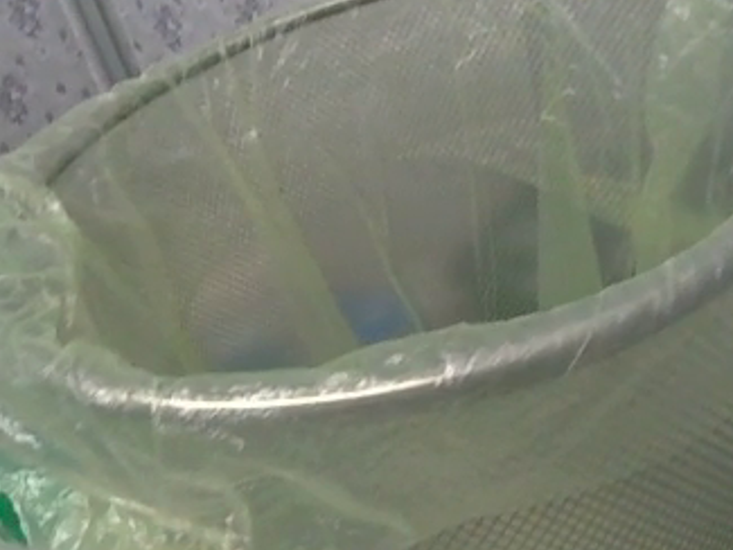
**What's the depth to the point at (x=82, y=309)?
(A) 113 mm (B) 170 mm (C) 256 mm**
(C) 256 mm

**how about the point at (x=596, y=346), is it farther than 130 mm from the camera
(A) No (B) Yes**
(B) Yes

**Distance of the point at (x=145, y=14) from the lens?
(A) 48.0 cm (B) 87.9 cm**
(B) 87.9 cm

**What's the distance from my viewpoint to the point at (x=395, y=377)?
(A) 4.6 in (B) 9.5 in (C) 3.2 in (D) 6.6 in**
(D) 6.6 in

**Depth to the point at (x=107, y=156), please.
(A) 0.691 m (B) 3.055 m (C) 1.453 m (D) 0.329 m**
(D) 0.329 m

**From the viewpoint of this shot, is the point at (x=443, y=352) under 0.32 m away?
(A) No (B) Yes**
(B) Yes

